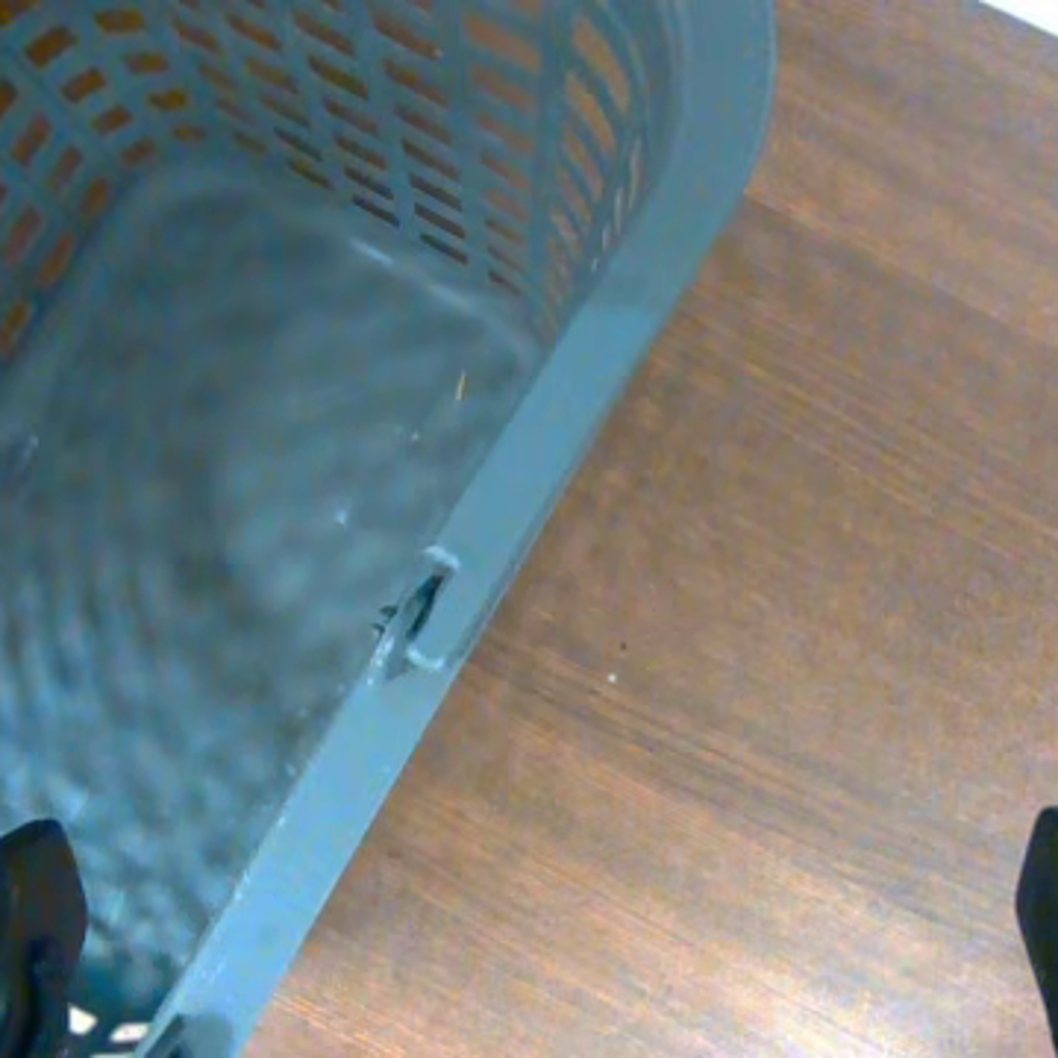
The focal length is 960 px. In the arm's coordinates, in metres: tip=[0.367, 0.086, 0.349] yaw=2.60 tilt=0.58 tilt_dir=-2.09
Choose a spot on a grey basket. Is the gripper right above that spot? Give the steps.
Grey basket: pixel (148, 298)
Going straight down, the gripper lands at: (569, 699)
Offset right in the picture ≈ -0.203 m
Offset up in the picture ≈ 0.187 m
Picture right, in the arm's axes = (cos(yaw), sin(yaw)) = (cos(2.60), sin(2.60)) = (-0.857, 0.516)
Picture up, in the arm's axes = (-sin(yaw), cos(yaw)) = (-0.516, -0.857)
Move = offset right · picture right + offset up · picture up = -0.203 · (-0.857, 0.516) + 0.187 · (-0.516, -0.857) = (0.077, -0.265) m
Target = tip + move = (0.367, 0.086) + (0.077, -0.265) = (0.444, -0.179) m
Distance to move = √(0.077² + (-0.265)²) = 0.276 m
Lined up (within 0.02 m)? 0.276 ≥ 0.02, so no
